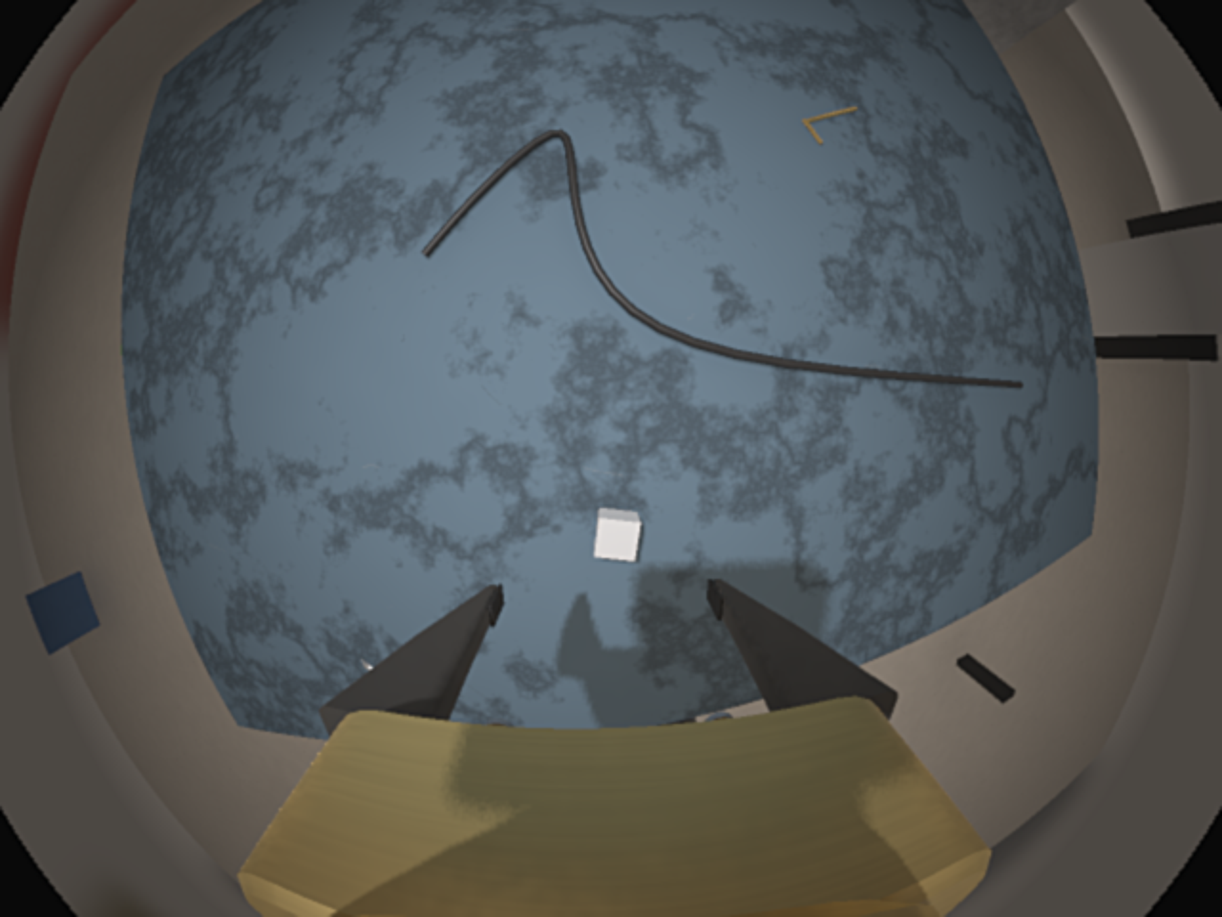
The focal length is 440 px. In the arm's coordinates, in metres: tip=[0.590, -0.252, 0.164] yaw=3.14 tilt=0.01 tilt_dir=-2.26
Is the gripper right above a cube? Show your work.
Cube: pixel (617, 533)
Going straight down, the gripper lands at: (601, 496)
Gap right in the picture ≈ 0.009 m
Gap up in the picture ≈ -0.016 m
Picture right, in the arm's axes = (cos(yaw), sin(yaw)) = (cos(3.14), sin(3.14)) = (-1.000, 0.002)
Picture up, in the arm's axes = (-sin(yaw), cos(yaw)) = (-0.002, -1.000)
Move = gap right × picture right + gap up × picture up = 0.009 × (-1.000, 0.002) + (-0.016) × (-0.002, -1.000) = (-0.009, 0.016) m
Target = tip + move = (0.590, -0.252) + (-0.009, 0.016) = (0.581, -0.236) m
Distance to move = √((-0.009)² + 0.016²) = 0.018 m
Lined up (within 0.02 m)? 0.018 < 0.02, so yes
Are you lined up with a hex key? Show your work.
Hex key: pixel (820, 117)
Going straight down, the gripper lands at: (601, 496)
Gap right in the picture ≈ 0.165 m
Gap up in the picture ≈ 0.270 m
Picture right, in the arm's axes = (cos(yaw), sin(yaw)) = (cos(3.14), sin(3.14)) = (-1.000, 0.002)
Picture up, in the arm's axes = (-sin(yaw), cos(yaw)) = (-0.002, -1.000)
Move = gap right × picture right + gap up × picture up = 0.165 × (-1.000, 0.002) + 0.270 × (-0.002, -1.000) = (-0.166, -0.270) m
Target = tip + move = (0.590, -0.252) + (-0.166, -0.270) = (0.424, -0.522) m
Distance to move = √((-0.166)² + (-0.270)²) = 0.317 m
Lined up (within 0.02 m)? 0.317 ≥ 0.02, so no
